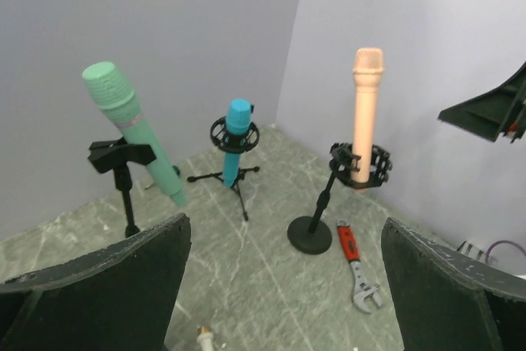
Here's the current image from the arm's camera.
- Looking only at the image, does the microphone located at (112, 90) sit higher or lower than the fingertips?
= Higher.
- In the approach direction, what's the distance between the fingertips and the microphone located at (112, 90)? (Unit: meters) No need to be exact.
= 0.22
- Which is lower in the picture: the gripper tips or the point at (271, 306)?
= The point at (271, 306).
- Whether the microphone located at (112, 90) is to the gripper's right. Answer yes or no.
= No.
